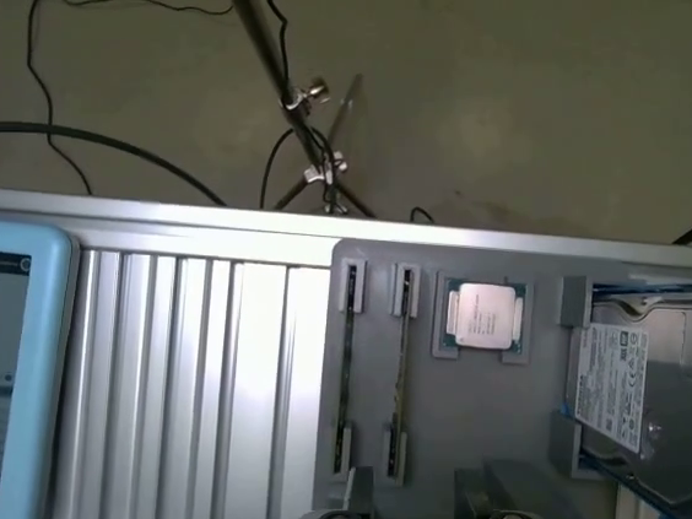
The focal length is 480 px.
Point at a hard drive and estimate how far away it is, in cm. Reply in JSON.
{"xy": [660, 399], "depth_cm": 22.0}
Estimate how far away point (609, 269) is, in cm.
33.5
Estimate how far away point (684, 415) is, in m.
0.203
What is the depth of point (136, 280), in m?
0.343
